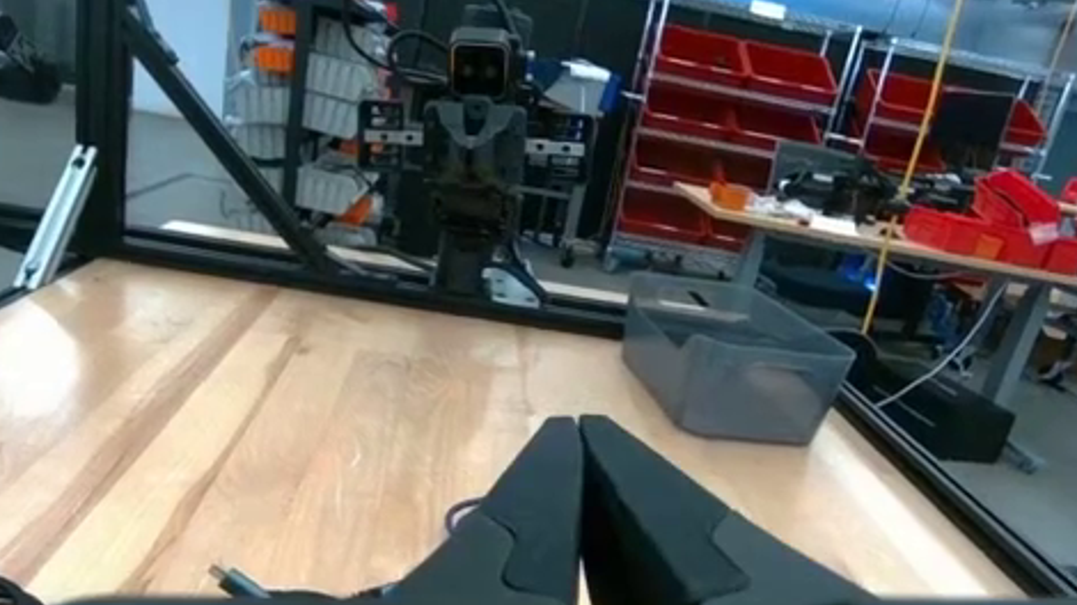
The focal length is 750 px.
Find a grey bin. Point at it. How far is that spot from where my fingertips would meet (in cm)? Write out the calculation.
Where the fingertips would meet: pixel (571, 443), depth ≈ 10.9 cm
Grey bin: pixel (739, 367), depth ≈ 55.3 cm
Ahead = object depth − fingertip depth = 55.3 − 10.9 = 44.4 cm
Right of the fingertips ≈ 16.8 cm
Down from the fingertips ≈ 1.9 cm
Straight-line distance = √(ahead² + right² + down²) = √(44.4² + 16.8² + 1.9²) = 47.5 cm
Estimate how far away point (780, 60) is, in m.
4.04
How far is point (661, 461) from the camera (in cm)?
8.9
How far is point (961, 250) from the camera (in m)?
2.48
